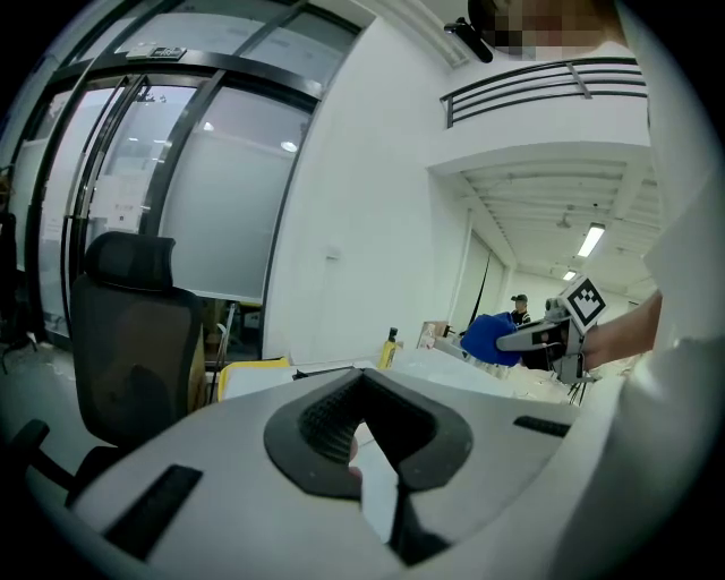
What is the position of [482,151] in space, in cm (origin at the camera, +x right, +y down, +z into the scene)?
(107.3, -121.1, 107.9)

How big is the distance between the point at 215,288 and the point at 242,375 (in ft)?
3.230

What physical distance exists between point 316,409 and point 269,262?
4.466ft

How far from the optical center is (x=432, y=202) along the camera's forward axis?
165.5cm

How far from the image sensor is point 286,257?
1.015m

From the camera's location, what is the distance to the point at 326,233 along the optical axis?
3.714 feet

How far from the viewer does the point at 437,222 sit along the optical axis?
176.8cm

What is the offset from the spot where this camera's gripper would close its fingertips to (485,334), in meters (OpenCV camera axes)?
(0.212, 0.030, 0.148)

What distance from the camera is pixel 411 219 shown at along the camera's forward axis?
1530 millimetres

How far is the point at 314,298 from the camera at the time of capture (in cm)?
117.2

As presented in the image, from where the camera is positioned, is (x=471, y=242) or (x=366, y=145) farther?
(x=471, y=242)

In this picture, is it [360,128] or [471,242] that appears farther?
[471,242]

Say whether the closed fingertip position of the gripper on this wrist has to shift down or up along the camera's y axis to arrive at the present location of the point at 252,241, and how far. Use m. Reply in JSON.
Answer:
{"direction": "up", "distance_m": 0.402}

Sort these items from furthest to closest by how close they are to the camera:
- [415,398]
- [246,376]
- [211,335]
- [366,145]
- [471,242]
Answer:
1. [471,242]
2. [211,335]
3. [366,145]
4. [246,376]
5. [415,398]

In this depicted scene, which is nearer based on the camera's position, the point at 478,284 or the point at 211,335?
the point at 211,335

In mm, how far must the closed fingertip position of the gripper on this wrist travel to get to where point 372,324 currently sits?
1427

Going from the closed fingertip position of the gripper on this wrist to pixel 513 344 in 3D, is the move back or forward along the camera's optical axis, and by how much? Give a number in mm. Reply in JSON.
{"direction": "forward", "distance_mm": 101}

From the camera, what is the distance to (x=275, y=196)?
1163mm

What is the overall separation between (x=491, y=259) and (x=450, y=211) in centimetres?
253.6

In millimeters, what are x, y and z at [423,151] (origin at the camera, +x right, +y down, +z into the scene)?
(652, -1432, 1450)

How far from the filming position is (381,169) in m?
1.245

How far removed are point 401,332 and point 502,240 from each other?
3.442 metres

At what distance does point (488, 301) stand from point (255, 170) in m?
5.171

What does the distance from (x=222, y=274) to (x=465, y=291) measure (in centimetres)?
344.2

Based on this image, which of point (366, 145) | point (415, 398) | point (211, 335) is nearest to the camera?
point (415, 398)

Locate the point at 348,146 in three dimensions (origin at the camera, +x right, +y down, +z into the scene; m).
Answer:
(-0.093, -1.053, 1.060)

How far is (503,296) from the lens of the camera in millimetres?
4236
